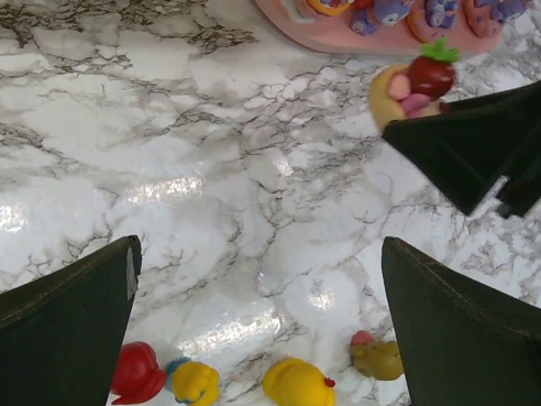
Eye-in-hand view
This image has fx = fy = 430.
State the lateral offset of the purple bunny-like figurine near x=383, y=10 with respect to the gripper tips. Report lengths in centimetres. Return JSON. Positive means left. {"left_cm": -10.3}
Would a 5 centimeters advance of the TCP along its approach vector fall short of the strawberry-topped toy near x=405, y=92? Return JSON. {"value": true}
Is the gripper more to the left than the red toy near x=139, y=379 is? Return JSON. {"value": false}
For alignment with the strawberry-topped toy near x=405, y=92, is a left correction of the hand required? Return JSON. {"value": false}
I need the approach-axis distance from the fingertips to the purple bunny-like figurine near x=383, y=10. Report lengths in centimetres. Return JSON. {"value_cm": 29.7}
